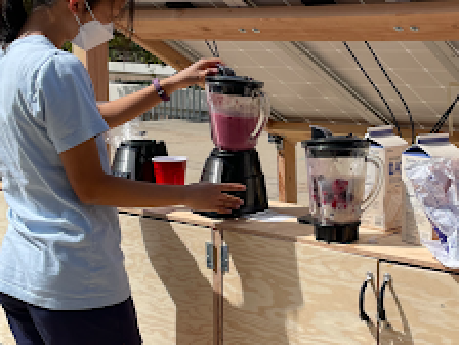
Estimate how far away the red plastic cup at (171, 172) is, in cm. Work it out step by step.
Opposite edges: (153, 170), (186, 170)
True size ≈ 11.7 cm
Size in pixels = 186 - 153 = 33 px
Focal length ≈ 800 px
Distance = focal length * true size / size in pixels = 800 * 11.7 / 33 = 283.6 cm
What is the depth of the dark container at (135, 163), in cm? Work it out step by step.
Opposite edges: (113, 155), (166, 155)
True size ≈ 19.7 cm
Size in pixels = 166 - 113 = 53 px
Distance = focal length * true size / size in pixels = 800 * 19.7 / 53 = 297.4 cm
